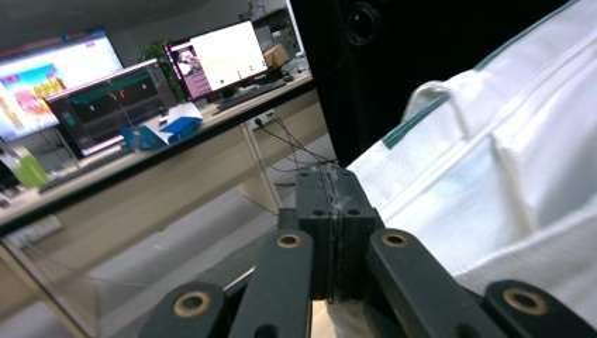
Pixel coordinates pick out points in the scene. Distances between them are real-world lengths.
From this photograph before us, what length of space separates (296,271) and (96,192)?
1.593 m

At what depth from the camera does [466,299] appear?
0.053 m

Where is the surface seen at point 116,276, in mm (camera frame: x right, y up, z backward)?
(-1143, -685, -1911)

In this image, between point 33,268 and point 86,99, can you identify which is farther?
point 86,99

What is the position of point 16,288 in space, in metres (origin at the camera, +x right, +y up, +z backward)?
(-1.190, -0.507, -1.285)

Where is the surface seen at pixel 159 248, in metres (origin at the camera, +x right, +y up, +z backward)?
(-0.945, -0.553, -2.090)

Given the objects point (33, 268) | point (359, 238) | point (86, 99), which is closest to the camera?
point (359, 238)

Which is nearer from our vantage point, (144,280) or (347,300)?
(347,300)

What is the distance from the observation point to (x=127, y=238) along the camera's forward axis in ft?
4.945

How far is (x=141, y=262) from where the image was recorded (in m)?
1.979

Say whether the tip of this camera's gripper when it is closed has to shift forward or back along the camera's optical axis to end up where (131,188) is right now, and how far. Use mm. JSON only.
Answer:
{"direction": "forward", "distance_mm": 1358}

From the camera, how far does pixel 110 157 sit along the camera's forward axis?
1.630 m

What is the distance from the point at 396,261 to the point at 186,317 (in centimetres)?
4.2

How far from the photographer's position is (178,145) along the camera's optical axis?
1456mm

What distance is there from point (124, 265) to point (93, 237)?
0.694 meters

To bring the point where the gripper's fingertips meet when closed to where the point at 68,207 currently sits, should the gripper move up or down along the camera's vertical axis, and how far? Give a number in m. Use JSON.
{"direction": "down", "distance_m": 0.166}

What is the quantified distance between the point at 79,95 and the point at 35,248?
0.884m

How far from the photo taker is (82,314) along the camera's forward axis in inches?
58.04

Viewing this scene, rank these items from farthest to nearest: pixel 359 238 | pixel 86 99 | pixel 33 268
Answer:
pixel 86 99 > pixel 33 268 > pixel 359 238

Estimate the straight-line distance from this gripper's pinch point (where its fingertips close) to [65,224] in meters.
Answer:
1.640

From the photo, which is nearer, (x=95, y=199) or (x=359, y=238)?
(x=359, y=238)

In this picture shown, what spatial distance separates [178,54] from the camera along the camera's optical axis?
6.168ft

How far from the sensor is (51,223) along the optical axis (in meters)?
1.321

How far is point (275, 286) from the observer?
58 mm

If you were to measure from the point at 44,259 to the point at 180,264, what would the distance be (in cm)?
67.9

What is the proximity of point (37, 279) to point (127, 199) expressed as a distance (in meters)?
0.485

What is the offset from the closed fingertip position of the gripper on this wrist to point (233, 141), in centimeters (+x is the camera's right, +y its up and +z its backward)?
(-37.1, 15.8, -160.6)
